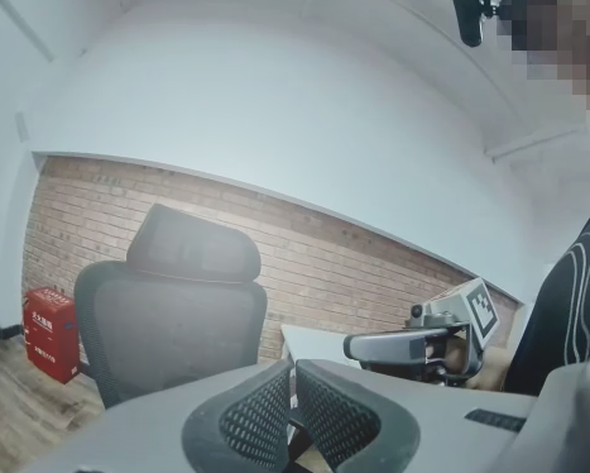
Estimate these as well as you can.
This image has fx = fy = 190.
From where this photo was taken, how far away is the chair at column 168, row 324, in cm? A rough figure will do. Around 36 cm.
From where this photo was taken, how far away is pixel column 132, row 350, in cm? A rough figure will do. Around 28 cm.
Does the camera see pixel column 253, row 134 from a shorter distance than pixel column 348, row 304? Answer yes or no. Yes.
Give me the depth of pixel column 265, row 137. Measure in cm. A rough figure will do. Around 97 cm.
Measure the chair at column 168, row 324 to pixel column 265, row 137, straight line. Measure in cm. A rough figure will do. Around 96 cm.
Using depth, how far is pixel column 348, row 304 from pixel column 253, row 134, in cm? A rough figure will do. Around 112 cm.
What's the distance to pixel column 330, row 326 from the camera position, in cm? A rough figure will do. Around 107 cm.
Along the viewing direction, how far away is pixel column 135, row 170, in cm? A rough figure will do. Around 91 cm.
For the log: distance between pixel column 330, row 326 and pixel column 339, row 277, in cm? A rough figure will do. Around 31 cm.
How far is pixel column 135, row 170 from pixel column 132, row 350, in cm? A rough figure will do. Around 107 cm.
